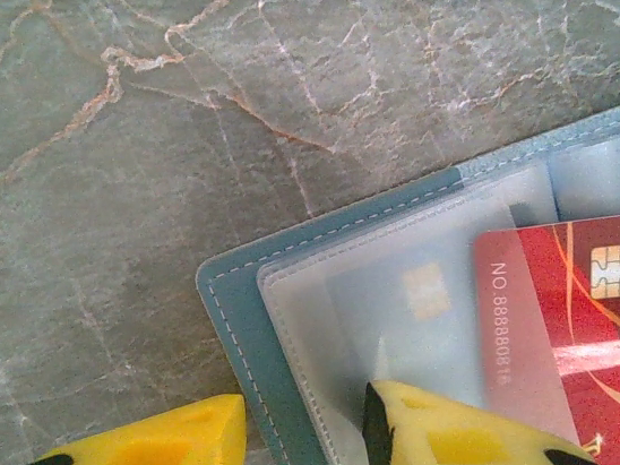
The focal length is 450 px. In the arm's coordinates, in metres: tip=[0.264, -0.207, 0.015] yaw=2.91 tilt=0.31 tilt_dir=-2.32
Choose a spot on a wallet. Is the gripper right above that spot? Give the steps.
Wallet: pixel (354, 296)
Going straight down, the gripper lands at: (304, 398)
Gap right in the picture ~ 0.011 m
Gap up in the picture ~ 0.023 m
Picture right, in the arm's axes = (cos(yaw), sin(yaw)) = (cos(2.91), sin(2.91)) = (-0.973, 0.230)
Picture up, in the arm's axes = (-sin(yaw), cos(yaw)) = (-0.230, -0.973)
Move = gap right * picture right + gap up * picture up = 0.011 * (-0.973, 0.230) + 0.023 * (-0.230, -0.973) = (-0.016, -0.020) m
Target = tip + move = (0.264, -0.207) + (-0.016, -0.020) = (0.248, -0.227) m
Distance to move = sqrt((-0.016)**2 + (-0.020)**2) = 0.026 m
Lined up (within 0.02 m)? 0.026 >= 0.02, so no
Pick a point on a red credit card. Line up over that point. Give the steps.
Red credit card: pixel (573, 293)
Going straight down, the gripper lands at: (304, 398)
Gap right in the picture ~ 0.054 m
Gap up in the picture ~ 0.023 m
Picture right, in the arm's axes = (cos(yaw), sin(yaw)) = (cos(2.91), sin(2.91)) = (-0.973, 0.230)
Picture up, in the arm's axes = (-sin(yaw), cos(yaw)) = (-0.230, -0.973)
Move = gap right * picture right + gap up * picture up = 0.054 * (-0.973, 0.230) + 0.023 * (-0.230, -0.973) = (-0.058, -0.010) m
Target = tip + move = (0.264, -0.207) + (-0.058, -0.010) = (0.206, -0.217) m
Distance to move = sqrt((-0.058)**2 + (-0.010)**2) = 0.059 m
Lined up before moving (within 0.02 m)? 0.059 >= 0.02, so no
